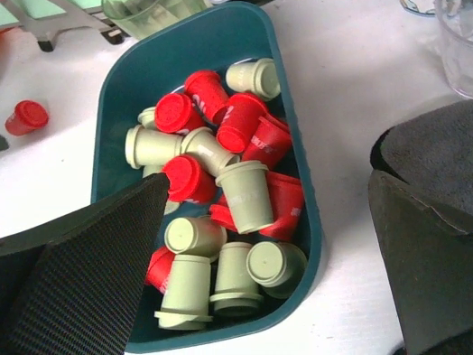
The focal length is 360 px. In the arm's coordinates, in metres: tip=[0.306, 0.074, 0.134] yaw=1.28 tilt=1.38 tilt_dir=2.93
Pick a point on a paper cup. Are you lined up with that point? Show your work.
Paper cup: pixel (242, 179)
Going straight down, the gripper lands at: (331, 241)
Gap right in the image: about -0.038 m
Gap up in the image: about 0.030 m
Image right, in the arm's axes = (cos(yaw), sin(yaw)) = (cos(1.28), sin(1.28)) = (0.287, 0.958)
Image up, in the arm's axes = (-sin(yaw), cos(yaw)) = (-0.958, 0.287)
Move = gap right * image right + gap up * image up = -0.038 * (0.287, 0.958) + 0.030 * (-0.958, 0.287) = (-0.040, -0.028) m
New position = tip + move = (0.306, 0.074) + (-0.040, -0.028) = (0.266, 0.046) m
Distance to move = sqrt((-0.040)^2 + (-0.028)^2) = 0.049 m
Lined up (within 0.02 m)? 0.049 >= 0.02, so no
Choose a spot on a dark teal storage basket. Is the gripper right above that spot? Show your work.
Dark teal storage basket: pixel (230, 33)
Going straight down, the gripper lands at: (331, 241)
Gap right in the image: about -0.061 m
Gap up in the image: about 0.174 m
Image right, in the arm's axes = (cos(yaw), sin(yaw)) = (cos(1.28), sin(1.28)) = (0.287, 0.958)
Image up, in the arm's axes = (-sin(yaw), cos(yaw)) = (-0.958, 0.287)
Move = gap right * image right + gap up * image up = -0.061 * (0.287, 0.958) + 0.174 * (-0.958, 0.287) = (-0.184, -0.009) m
New position = tip + move = (0.306, 0.074) + (-0.184, -0.009) = (0.122, 0.065) m
Distance to move = sqrt((-0.184)^2 + (-0.009)^2) = 0.184 m
Lined up (within 0.02 m)? 0.184 >= 0.02, so no
